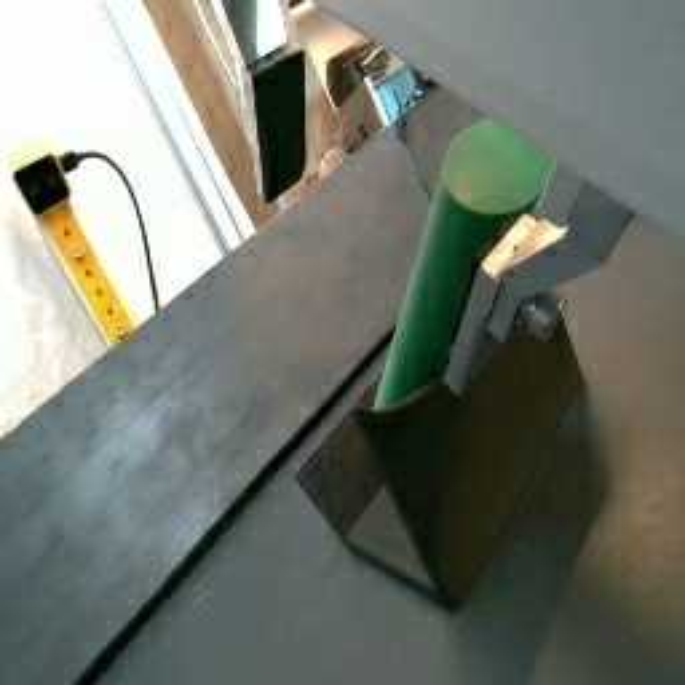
The camera is separated from point (x=119, y=552) by 33.0 cm.
From the lens, point (x=268, y=236) is about 51.4 cm away.
From the viewpoint of this photo, point (x=33, y=62) is 49.7 cm away.
